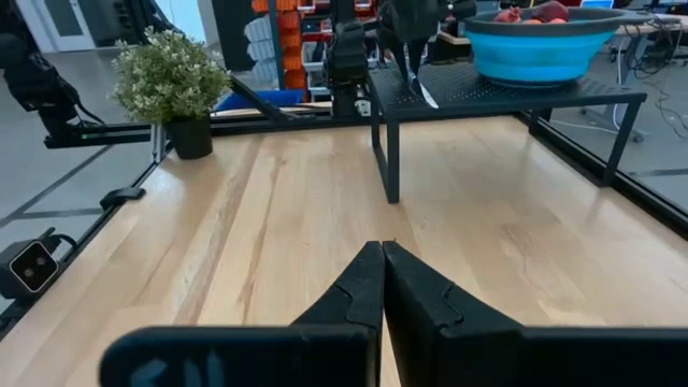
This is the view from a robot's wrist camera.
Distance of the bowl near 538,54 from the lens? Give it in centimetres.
Around 41.5 cm.
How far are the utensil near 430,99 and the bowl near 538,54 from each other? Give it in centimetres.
It's about 13.6 cm.
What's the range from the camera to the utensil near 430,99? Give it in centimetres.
Roughly 44.2 cm.
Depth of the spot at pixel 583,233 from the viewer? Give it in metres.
The depth is 0.409 m.
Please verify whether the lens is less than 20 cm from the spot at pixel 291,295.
No
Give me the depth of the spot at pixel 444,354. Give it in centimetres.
Depth: 5.4 cm.
